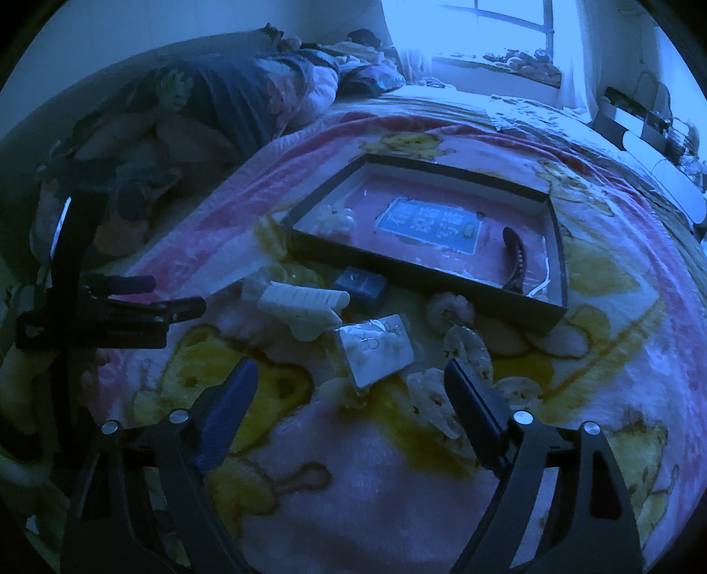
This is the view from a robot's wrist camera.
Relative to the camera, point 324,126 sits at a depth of 0.606 metres.
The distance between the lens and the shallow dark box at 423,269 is 0.222 metres.
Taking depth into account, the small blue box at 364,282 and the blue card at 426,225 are 0.135 metres apart.
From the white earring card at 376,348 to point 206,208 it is 0.412 metres.
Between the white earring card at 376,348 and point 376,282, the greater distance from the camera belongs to point 376,282.
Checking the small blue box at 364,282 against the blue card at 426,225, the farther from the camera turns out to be the blue card.
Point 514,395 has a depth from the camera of 0.156 metres.
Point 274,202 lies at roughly 0.406 metres from the camera.
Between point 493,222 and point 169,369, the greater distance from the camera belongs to point 493,222.
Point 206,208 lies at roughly 0.422 metres from the camera.
